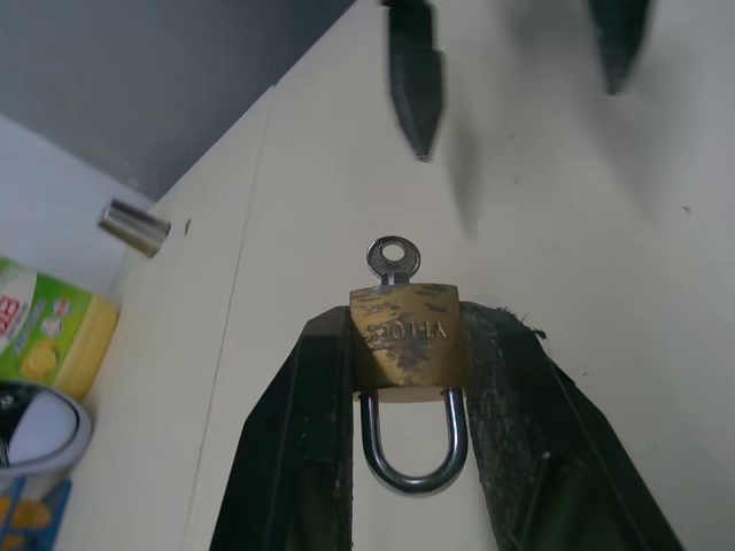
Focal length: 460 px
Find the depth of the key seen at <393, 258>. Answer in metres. Estimated at 0.107 meters.
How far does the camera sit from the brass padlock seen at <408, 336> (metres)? It's about 0.088 meters away.
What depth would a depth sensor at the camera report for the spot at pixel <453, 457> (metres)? Depth: 0.083 meters.
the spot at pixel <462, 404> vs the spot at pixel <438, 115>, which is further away That would be the spot at pixel <438, 115>.
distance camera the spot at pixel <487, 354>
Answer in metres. It's roughly 0.077 meters from the lens.
